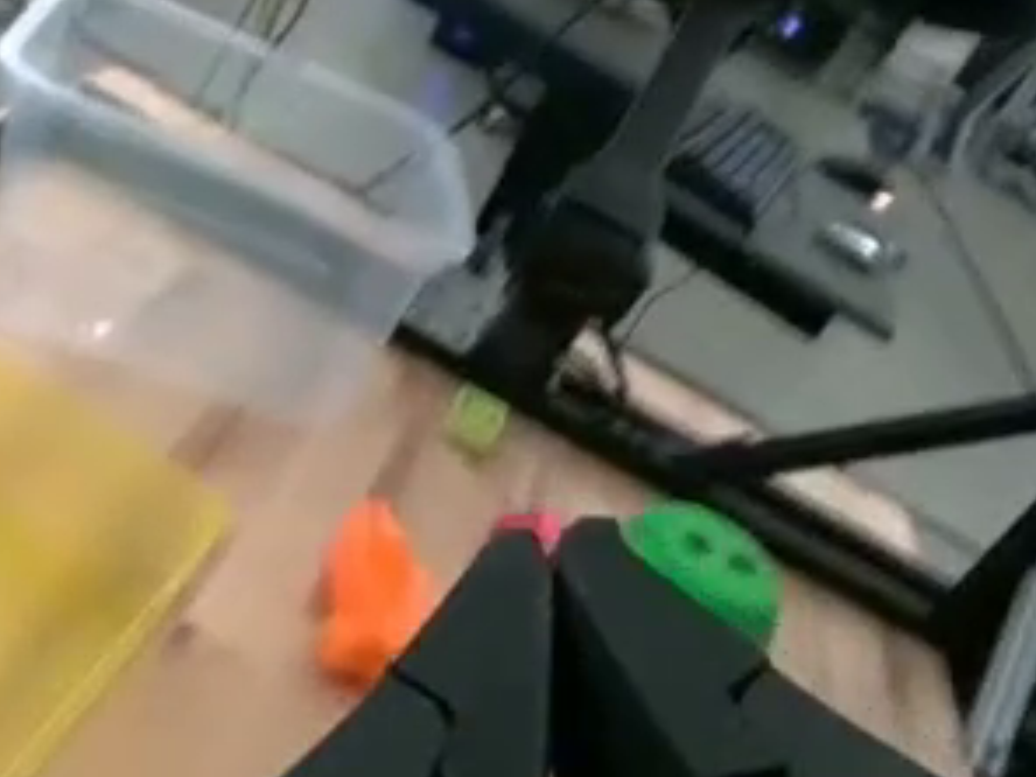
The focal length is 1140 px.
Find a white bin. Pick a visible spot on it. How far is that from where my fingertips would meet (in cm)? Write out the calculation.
Where the fingertips would meet: at (534, 569), depth ≈ 11.0 cm
White bin: at (229, 197), depth ≈ 56.5 cm
Forward = object depth - fingertip depth = 56.5 - 11.0 = 45.5 cm
Right of the fingertips ≈ -11.0 cm
Down from the fingertips ≈ -10.5 cm
Total distance = sqrt(forward^2 + right^2 + down^2) = sqrt(45.5^2 + (-11.0)^2 + (-10.5)^2) = 48.0 cm
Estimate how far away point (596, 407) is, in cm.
80.2
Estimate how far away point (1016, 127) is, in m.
4.538
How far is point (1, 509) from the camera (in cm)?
50.4
